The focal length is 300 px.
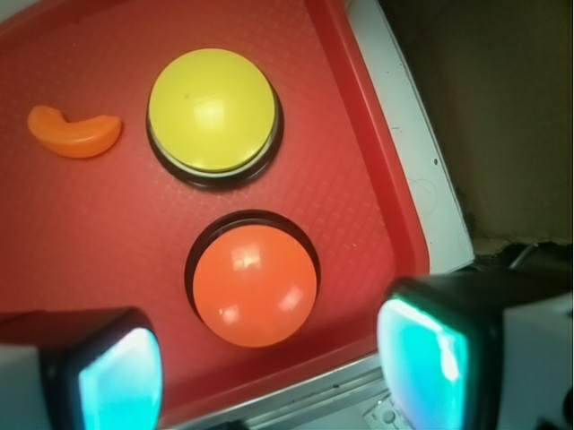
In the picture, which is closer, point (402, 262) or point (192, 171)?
point (192, 171)

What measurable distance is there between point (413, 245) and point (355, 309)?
0.059m

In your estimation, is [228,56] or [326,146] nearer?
[228,56]

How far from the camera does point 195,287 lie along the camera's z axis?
0.162 meters

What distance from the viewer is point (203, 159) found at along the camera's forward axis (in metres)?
0.159

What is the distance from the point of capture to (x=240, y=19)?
0.196m

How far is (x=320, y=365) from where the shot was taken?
0.194m

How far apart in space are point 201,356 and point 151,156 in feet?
0.446

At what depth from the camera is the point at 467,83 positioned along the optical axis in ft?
0.596

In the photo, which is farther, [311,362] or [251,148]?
[311,362]

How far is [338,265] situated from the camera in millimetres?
202

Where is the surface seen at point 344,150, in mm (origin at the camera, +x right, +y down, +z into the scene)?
(49, -47, 202)

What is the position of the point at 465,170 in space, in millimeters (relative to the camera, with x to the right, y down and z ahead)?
(140, -35, 209)

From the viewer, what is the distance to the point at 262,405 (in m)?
0.192

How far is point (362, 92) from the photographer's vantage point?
0.186m

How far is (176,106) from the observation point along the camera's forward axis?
15.4cm

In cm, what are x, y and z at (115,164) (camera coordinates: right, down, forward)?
(-10.2, -3.6, 18.8)

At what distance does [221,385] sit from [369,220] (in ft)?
0.486

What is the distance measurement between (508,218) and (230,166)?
7.41 inches

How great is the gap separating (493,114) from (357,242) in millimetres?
118

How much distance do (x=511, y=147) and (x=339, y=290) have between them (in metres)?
0.142
